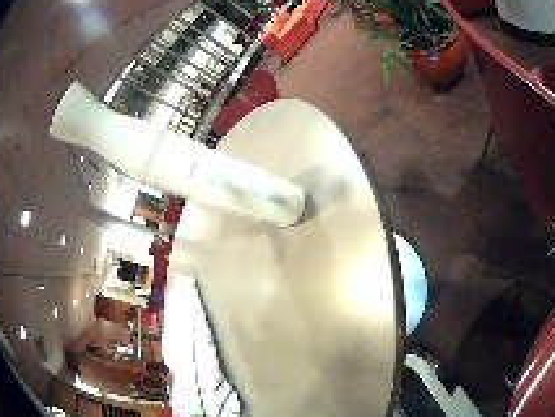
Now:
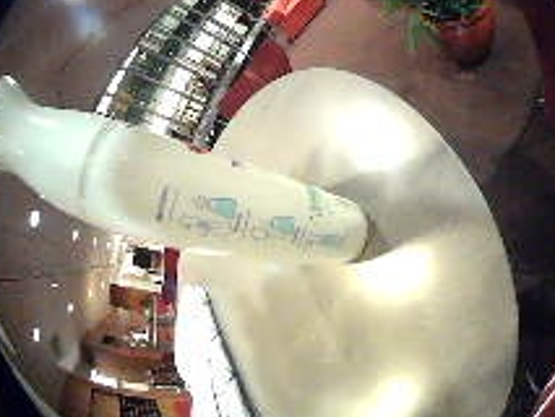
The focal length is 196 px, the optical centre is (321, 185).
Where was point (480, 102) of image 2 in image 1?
[451, 122]
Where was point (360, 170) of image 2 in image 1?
[305, 168]
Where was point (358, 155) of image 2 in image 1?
[305, 159]
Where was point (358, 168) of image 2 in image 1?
[304, 167]
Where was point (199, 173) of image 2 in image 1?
[211, 157]
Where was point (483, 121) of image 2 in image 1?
[453, 139]
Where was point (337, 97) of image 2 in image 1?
[299, 122]
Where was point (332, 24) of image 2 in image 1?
[322, 49]
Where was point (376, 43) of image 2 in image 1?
[361, 68]
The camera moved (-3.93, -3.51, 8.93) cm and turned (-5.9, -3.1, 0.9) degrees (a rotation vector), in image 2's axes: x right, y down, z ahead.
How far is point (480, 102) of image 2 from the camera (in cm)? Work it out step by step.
In image 1: (451, 122)
Lens distortion: too large to triangulate
Depth by eye ≈ 77.4 cm
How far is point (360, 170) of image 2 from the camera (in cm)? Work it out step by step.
In image 1: (305, 168)
Lens distortion: small
With the camera's turn undone = (305, 168) rotated by (5.9, 3.1, -0.9) degrees = (315, 148)
Parallax in x = 315 - 360 = -45 px
Pixels from centre = 315 - 321 = -6 px
Depth = (focal length · move right - pixels from centre · move ahead) / parallax = (196 · (-3.93) - (-6) · 8.93) / (-45) = (-770.28 - (-53.58)) / (-45) = -716.7 / (-45) = 15.9 cm
